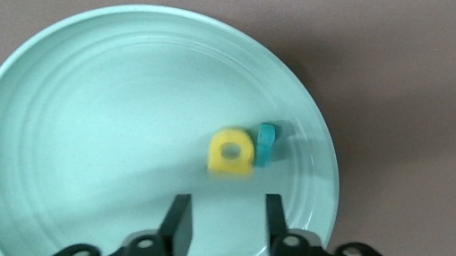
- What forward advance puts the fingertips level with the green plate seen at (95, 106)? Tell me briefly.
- The axial distance from the jaws to the green plate seen at (95, 106) is 32 millimeters.
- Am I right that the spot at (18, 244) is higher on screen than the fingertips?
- No.
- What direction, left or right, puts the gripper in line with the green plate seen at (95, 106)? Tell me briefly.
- With the gripper as reference, the green plate seen at (95, 106) sits to the left.
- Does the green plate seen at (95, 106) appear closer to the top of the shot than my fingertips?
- Yes.
